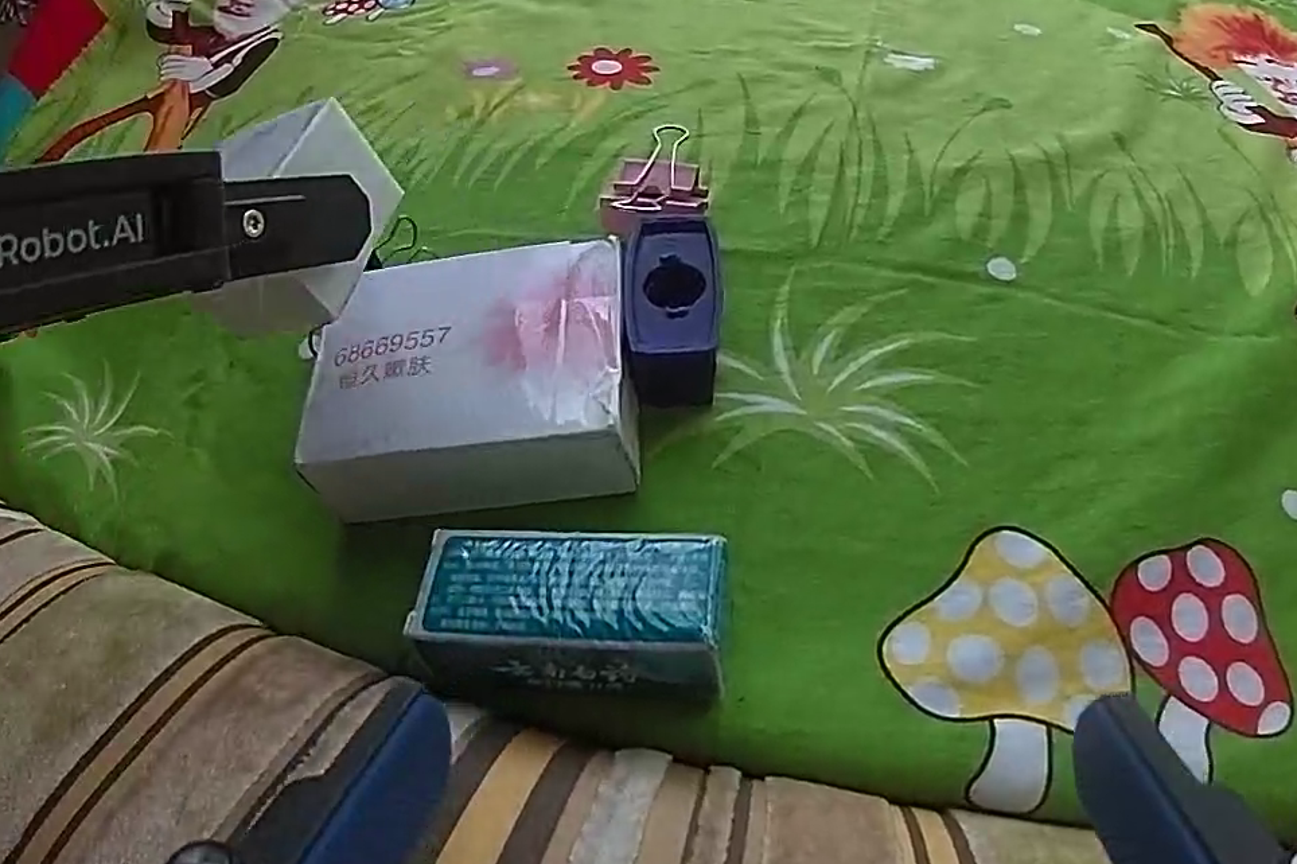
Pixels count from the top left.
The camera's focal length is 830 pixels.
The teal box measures 3cm across.
